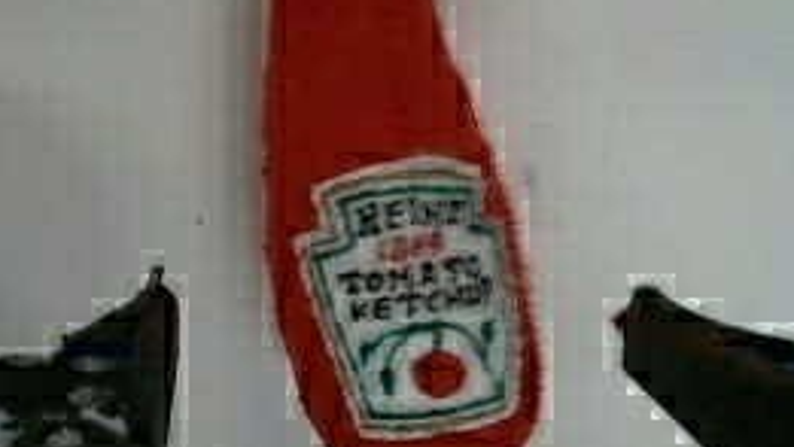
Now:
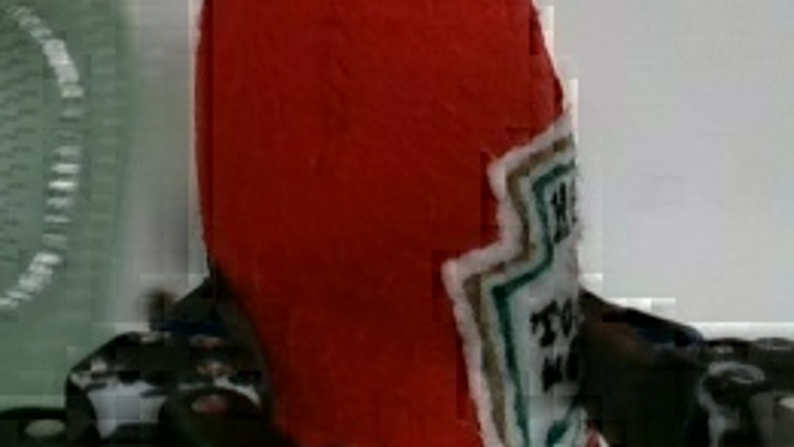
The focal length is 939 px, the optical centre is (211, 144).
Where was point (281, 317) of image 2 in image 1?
moved
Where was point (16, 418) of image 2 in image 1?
on the gripper
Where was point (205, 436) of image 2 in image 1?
on the gripper
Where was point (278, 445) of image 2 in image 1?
on the gripper
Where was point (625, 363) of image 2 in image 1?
on the gripper
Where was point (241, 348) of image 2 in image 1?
on the gripper
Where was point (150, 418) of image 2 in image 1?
on the gripper
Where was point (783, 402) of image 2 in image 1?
on the gripper
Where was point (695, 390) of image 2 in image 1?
on the gripper
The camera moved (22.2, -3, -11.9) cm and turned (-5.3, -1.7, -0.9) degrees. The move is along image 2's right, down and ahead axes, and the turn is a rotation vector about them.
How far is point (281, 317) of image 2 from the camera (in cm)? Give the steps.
Same point in image 1: it moved, so can't triangulate
Depth by eye ≈ 13.5 cm
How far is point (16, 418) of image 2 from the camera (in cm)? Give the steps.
Same point in image 1: it moves with the camera, so can't triangulate
Depth by eye ≈ 10.7 cm
